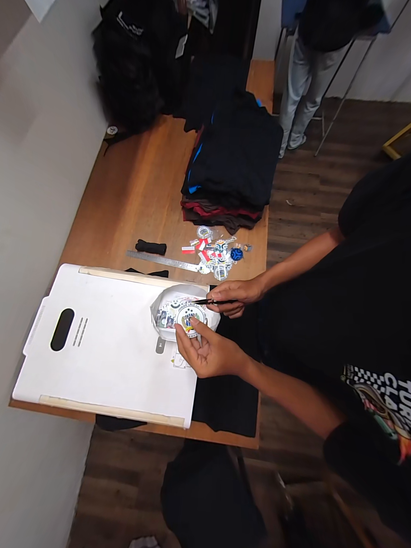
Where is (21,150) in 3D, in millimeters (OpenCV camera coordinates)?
(-710, -475, 693)

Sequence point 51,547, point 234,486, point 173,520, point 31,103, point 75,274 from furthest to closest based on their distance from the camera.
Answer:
point 51,547, point 234,486, point 173,520, point 31,103, point 75,274

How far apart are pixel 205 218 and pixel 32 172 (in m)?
0.731

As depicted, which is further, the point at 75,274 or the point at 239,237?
the point at 239,237

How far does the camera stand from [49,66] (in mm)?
707

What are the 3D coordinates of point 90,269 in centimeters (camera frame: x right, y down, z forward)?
(-37.8, -1.5, 59.2)

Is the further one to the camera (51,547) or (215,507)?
(51,547)

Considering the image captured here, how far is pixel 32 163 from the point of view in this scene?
28.66 inches

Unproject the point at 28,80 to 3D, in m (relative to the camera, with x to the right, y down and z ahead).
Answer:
(-0.629, -0.687, 0.638)

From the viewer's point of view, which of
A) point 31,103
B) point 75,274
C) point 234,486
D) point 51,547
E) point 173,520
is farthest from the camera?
point 51,547

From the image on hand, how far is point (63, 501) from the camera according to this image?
1.184 m

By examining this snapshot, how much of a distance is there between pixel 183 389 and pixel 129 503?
145.1 cm

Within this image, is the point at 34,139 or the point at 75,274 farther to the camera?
the point at 34,139

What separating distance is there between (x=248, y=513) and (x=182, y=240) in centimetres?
128.0

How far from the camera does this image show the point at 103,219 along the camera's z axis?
0.842 meters

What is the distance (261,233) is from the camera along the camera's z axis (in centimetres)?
81.5

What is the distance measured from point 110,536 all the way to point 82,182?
214.3 cm

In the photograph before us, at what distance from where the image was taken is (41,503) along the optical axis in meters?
1.134

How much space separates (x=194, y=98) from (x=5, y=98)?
72.3 cm

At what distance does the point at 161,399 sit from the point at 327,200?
2135 millimetres

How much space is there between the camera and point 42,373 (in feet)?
1.675

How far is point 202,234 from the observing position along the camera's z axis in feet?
2.623

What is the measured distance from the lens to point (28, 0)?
31.6 centimetres
